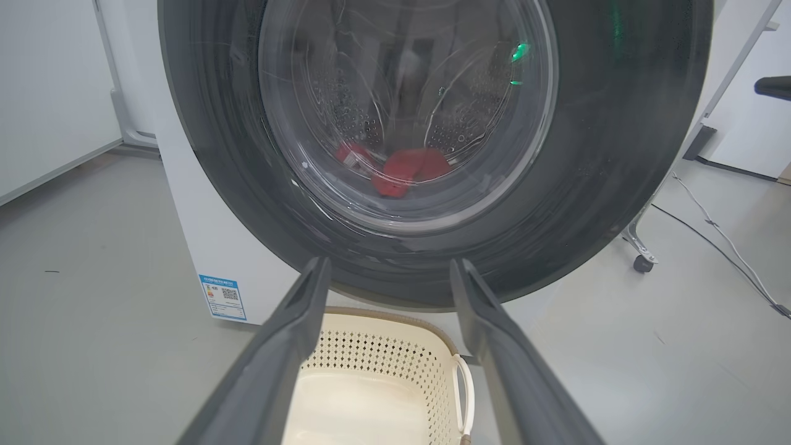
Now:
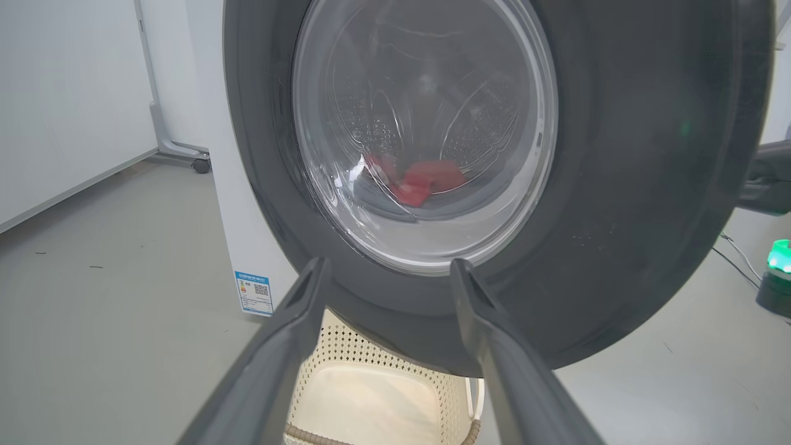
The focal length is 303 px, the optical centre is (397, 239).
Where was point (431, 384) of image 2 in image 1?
[418, 389]
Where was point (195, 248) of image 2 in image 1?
[162, 247]
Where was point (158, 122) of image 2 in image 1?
[120, 110]
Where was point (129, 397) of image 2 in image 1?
[87, 416]
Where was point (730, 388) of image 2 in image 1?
[719, 379]
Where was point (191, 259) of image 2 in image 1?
[157, 260]
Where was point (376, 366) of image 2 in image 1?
[359, 371]
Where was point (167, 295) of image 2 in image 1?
[130, 300]
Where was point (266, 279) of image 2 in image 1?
[234, 283]
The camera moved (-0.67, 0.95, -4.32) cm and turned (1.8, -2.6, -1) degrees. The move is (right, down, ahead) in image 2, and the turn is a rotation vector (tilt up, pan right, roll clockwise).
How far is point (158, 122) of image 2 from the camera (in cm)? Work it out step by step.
Match in image 1: (120, 110)
Lens distortion: too large to triangulate
Depth ≈ 103.5 cm
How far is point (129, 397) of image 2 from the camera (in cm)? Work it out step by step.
Match in image 1: (87, 416)
Lens distortion: too large to triangulate
Depth ≈ 47.7 cm
